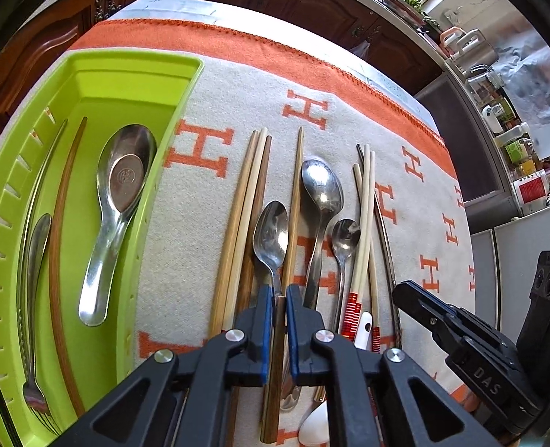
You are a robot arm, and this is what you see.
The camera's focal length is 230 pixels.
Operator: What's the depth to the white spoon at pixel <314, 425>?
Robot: 11.2 cm
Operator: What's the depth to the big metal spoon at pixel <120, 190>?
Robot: 11.5 cm
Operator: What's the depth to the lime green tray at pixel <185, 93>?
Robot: 10.7 cm
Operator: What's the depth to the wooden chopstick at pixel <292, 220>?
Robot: 16.0 cm
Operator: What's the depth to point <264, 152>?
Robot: 16.7 cm
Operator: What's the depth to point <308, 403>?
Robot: 12.6 cm
